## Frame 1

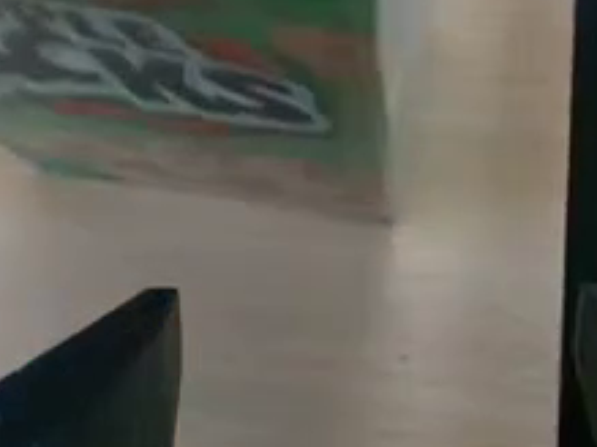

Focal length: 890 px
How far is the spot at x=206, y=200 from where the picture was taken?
169 mm
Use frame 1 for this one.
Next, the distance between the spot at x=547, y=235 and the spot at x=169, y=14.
98 mm
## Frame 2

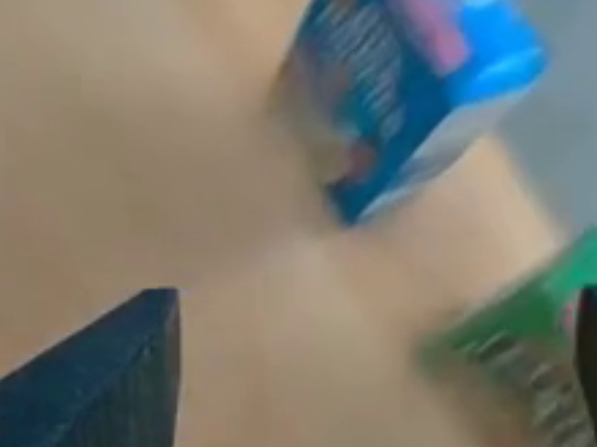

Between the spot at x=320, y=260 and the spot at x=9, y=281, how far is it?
203 mm
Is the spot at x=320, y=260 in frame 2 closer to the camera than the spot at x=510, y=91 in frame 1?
no
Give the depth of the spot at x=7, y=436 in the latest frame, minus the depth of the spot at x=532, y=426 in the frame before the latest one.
-84 mm
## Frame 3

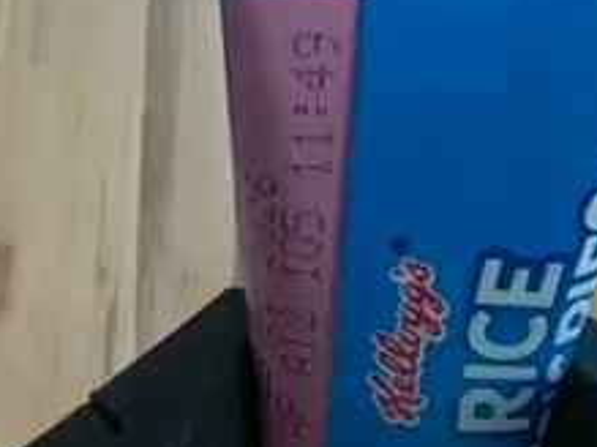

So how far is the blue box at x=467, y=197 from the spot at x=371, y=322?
15 mm
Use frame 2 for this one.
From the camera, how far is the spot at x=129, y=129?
379 mm
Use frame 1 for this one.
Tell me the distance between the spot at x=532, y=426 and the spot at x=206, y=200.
72 mm
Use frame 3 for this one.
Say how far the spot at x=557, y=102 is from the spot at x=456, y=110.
8 mm
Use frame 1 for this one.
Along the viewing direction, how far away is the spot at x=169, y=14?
83 mm
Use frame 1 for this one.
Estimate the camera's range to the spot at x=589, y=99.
132 mm
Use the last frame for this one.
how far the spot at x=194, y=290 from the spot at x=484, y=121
341 mm
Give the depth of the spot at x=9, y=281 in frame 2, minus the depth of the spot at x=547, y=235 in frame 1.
332 mm
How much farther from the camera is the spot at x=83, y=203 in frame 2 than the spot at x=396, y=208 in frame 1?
202 mm
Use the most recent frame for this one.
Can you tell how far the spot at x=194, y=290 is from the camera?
404 mm
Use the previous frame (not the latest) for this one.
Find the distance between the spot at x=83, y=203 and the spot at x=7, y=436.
302 mm
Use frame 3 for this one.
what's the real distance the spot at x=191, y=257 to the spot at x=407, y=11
347 mm
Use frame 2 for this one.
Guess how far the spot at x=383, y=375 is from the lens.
370 mm
